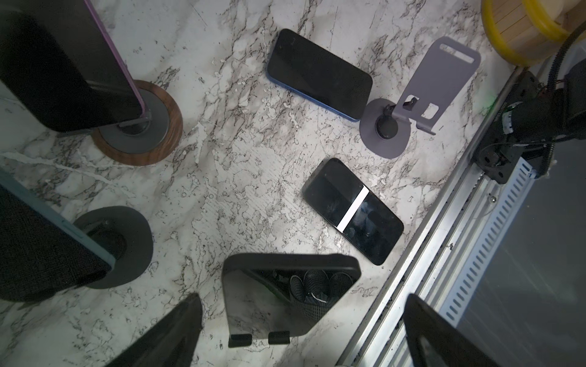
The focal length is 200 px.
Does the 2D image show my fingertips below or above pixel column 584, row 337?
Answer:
Above.
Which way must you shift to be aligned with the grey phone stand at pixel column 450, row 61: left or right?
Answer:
Right.
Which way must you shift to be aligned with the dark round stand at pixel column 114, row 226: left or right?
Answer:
Left.
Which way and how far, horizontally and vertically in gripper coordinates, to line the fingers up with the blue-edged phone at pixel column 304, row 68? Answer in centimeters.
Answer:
0.6 cm to the right, 9.7 cm up.
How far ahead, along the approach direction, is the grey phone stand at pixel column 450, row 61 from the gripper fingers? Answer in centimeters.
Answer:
17.8 cm.
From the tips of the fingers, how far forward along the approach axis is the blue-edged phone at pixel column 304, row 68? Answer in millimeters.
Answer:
252 mm.
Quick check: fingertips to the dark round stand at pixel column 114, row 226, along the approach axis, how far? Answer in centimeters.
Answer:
12.1 cm.
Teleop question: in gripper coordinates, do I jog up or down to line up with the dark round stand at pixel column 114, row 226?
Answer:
Down.
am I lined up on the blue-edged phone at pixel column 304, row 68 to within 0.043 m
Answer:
No.
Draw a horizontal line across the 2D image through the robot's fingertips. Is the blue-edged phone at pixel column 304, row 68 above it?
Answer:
Yes.
